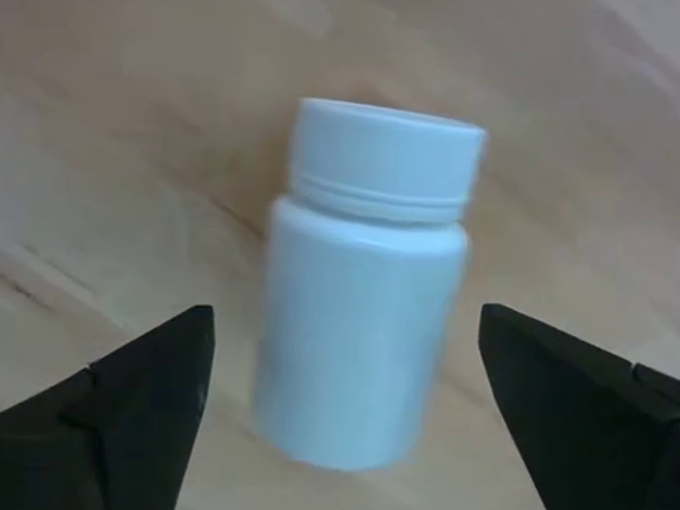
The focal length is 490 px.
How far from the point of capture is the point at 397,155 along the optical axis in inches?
3.23

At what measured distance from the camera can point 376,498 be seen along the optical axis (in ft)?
0.489

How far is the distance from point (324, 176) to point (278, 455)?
9.4cm

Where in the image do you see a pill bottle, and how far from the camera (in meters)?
(364,303), 0.089 meters

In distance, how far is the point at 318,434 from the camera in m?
0.097

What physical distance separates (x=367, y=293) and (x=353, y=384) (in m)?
0.019

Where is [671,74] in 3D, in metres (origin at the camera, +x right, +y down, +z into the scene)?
(0.073, -0.040, 0.110)

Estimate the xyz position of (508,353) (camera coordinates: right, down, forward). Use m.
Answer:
(0.032, 0.019, 0.096)

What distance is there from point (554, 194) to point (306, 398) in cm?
7.5

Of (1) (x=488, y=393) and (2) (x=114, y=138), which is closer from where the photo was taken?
(2) (x=114, y=138)

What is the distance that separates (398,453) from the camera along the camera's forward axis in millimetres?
102

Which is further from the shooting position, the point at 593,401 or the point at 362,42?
the point at 362,42

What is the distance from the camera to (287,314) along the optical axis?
3.73 inches

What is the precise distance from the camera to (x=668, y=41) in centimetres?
10.8

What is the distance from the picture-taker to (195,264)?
124 millimetres

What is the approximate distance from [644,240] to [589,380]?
0.216ft

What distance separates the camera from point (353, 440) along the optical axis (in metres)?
0.097

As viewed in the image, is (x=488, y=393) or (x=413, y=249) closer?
(x=413, y=249)
